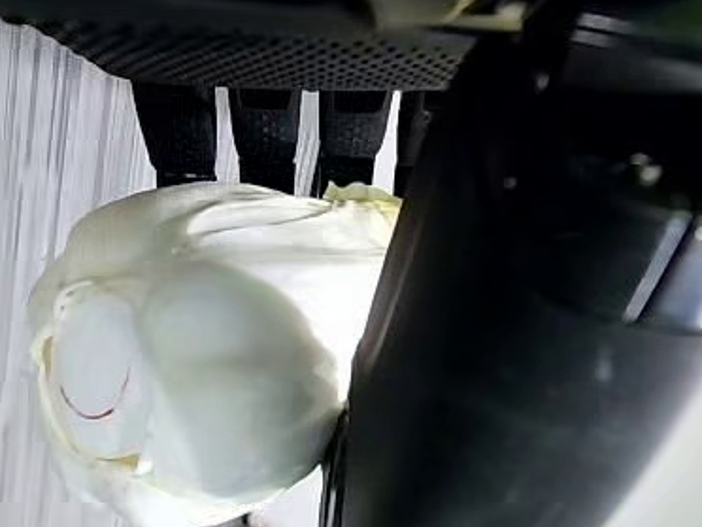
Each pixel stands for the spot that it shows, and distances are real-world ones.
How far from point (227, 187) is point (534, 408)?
81mm

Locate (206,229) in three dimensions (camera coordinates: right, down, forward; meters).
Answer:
(-0.026, -0.006, 0.103)

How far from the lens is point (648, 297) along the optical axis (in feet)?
0.156

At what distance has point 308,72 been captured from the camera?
0.078m

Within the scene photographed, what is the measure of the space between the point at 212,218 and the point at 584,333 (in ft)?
0.242

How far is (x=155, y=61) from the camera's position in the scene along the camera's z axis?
0.077 m

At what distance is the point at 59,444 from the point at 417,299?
0.080m

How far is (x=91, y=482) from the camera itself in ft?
0.323

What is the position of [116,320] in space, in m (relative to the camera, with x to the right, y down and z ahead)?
(-0.039, 0.010, 0.095)

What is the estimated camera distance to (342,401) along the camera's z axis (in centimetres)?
9.0

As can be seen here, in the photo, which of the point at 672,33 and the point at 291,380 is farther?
the point at 291,380

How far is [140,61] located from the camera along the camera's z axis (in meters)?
0.077

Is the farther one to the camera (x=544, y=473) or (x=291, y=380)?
(x=291, y=380)

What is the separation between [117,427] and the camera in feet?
0.310

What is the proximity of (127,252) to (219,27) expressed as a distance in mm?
54

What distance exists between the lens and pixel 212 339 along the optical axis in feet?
0.296

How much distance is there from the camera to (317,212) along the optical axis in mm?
116

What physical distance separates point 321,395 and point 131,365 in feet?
0.105

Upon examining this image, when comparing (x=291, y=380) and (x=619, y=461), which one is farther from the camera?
(x=291, y=380)

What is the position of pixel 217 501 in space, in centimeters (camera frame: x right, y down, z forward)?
(-2.1, 3.8, 9.2)
